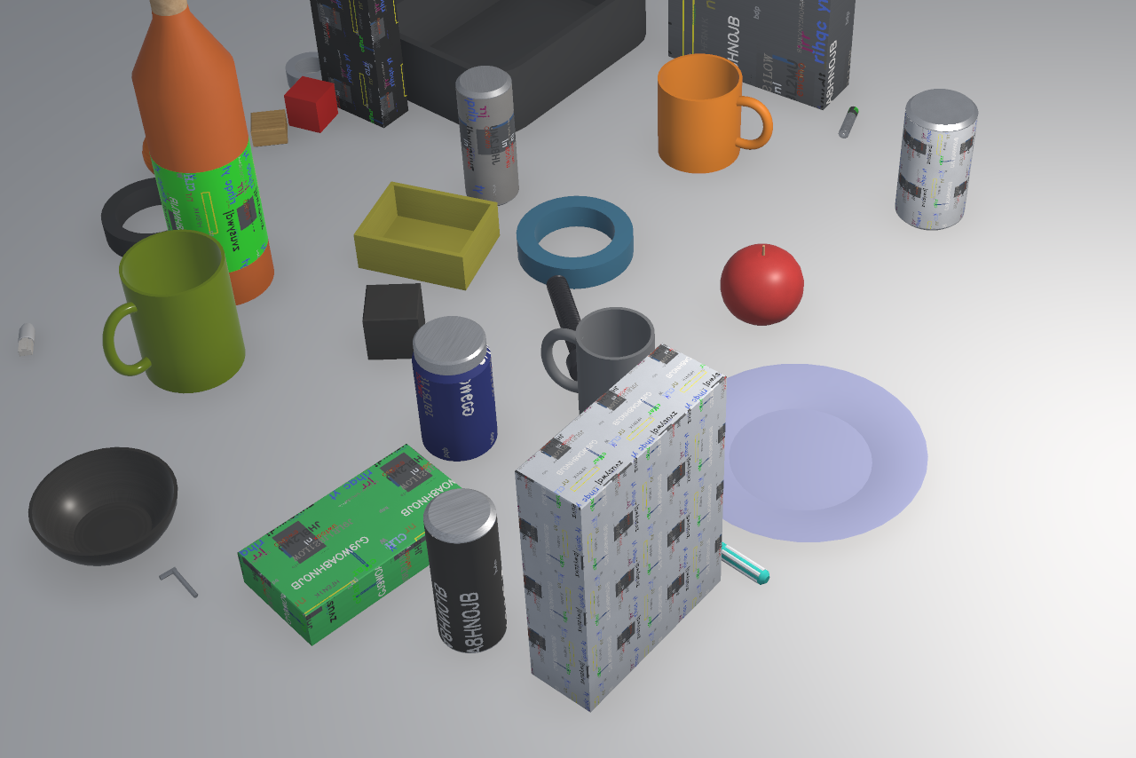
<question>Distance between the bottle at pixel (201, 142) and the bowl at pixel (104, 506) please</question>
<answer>32 centimetres</answer>
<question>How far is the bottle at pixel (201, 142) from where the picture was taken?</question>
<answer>157 centimetres</answer>
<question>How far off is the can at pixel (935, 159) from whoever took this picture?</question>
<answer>167 centimetres</answer>
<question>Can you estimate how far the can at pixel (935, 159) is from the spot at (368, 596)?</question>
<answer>67 centimetres</answer>
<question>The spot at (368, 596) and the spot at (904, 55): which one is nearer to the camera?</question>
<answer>the spot at (368, 596)</answer>
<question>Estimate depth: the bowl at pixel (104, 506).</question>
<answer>151 centimetres</answer>
